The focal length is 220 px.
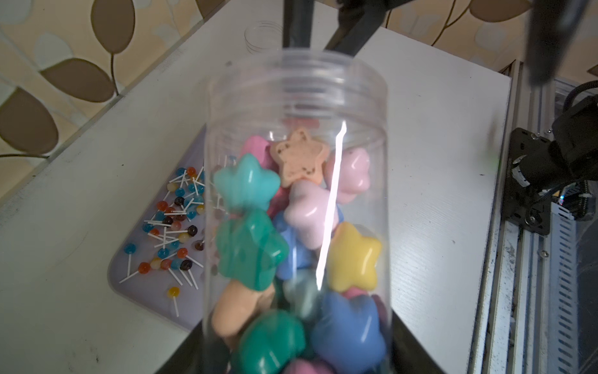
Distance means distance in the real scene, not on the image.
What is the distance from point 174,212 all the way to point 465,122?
1.860 feet

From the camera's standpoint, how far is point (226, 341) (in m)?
0.063

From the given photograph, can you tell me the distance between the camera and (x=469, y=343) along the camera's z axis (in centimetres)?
29.1

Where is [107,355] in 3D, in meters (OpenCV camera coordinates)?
(-0.242, 0.199, 0.275)

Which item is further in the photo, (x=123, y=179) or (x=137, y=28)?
(x=137, y=28)

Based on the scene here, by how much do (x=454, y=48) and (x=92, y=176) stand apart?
84.3 centimetres

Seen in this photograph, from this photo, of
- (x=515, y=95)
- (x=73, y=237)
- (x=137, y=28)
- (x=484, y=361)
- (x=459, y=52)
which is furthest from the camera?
(x=459, y=52)

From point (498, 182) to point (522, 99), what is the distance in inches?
9.14

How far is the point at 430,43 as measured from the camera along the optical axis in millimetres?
577

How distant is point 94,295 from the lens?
30.0cm

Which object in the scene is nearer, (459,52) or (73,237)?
(73,237)

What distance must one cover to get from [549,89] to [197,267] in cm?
80.2

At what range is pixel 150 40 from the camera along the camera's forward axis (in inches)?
18.52

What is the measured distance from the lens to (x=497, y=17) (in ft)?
1.567

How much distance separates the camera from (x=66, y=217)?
13.37 inches

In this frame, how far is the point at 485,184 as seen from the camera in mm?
385

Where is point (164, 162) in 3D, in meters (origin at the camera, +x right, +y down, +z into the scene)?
(-0.235, -0.041, 0.381)

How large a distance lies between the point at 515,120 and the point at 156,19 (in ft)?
2.573

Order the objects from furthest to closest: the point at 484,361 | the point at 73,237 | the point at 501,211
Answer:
the point at 501,211 > the point at 73,237 > the point at 484,361

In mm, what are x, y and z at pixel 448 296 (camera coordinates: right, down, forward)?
(219, 150, 313)

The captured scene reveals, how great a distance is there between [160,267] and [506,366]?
0.488 meters

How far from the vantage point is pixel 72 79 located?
38.4 cm
